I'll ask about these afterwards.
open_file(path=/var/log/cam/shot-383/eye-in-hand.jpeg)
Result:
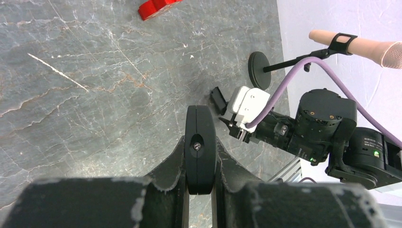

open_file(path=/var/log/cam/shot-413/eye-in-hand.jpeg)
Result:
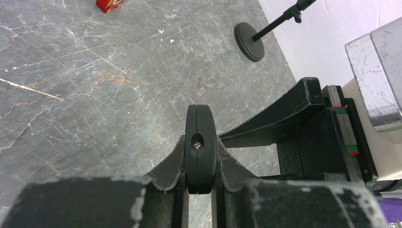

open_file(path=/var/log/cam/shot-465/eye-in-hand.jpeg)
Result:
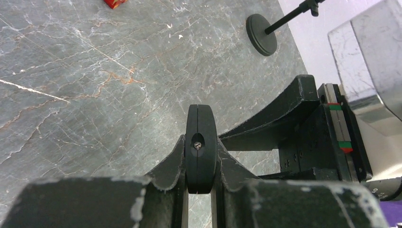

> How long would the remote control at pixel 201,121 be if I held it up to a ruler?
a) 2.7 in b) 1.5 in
b
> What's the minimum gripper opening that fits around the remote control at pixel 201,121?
0.5 in
